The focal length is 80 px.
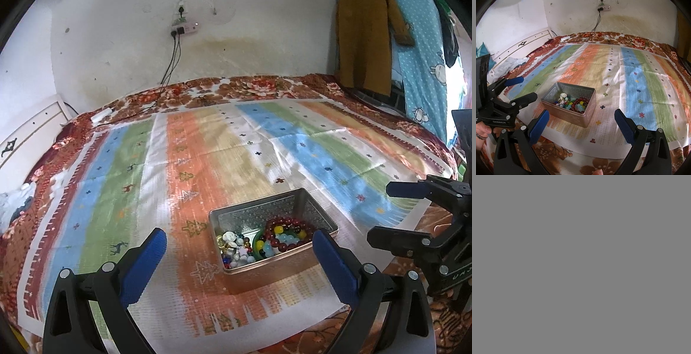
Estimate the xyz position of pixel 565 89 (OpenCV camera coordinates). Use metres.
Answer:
(-0.063, 0.004, 0.284)

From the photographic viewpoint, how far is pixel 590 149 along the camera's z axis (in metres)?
0.160

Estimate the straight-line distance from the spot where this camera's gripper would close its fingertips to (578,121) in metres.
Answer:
0.082

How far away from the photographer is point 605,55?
20.92 inches

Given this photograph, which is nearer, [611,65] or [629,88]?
[629,88]

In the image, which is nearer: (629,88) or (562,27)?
(629,88)

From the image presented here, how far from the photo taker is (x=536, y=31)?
91.3 cm

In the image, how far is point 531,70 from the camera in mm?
524

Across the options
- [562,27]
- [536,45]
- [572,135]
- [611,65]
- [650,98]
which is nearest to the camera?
[572,135]

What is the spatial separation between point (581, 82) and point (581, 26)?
1.065 m

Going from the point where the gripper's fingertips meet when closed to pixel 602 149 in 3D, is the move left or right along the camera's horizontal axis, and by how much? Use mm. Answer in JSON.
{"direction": "right", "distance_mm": 45}

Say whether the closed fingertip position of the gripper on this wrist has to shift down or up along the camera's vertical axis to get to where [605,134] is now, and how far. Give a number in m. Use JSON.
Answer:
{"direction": "down", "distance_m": 0.081}

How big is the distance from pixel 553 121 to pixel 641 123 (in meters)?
0.273

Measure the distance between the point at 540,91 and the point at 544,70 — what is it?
0.203 metres

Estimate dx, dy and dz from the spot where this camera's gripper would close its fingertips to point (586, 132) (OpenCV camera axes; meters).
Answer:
(0.006, 0.081, 0.070)

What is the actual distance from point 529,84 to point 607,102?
0.411 m

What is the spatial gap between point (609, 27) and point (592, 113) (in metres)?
1.118

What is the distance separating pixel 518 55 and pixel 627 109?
3.948 feet

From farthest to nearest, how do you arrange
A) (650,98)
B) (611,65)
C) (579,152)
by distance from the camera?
(611,65) > (650,98) > (579,152)

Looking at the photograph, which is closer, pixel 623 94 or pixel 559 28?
pixel 623 94

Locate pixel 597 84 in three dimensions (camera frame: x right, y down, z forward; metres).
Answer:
(0.059, -0.015, 0.339)

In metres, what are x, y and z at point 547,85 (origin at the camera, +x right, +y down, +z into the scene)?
(-0.169, -0.014, 0.367)

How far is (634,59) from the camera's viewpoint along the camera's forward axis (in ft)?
1.543

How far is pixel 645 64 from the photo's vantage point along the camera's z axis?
41.8 centimetres

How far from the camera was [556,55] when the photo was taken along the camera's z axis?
0.651 m

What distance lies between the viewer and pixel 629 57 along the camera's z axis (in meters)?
0.494

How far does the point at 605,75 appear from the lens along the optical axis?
375mm
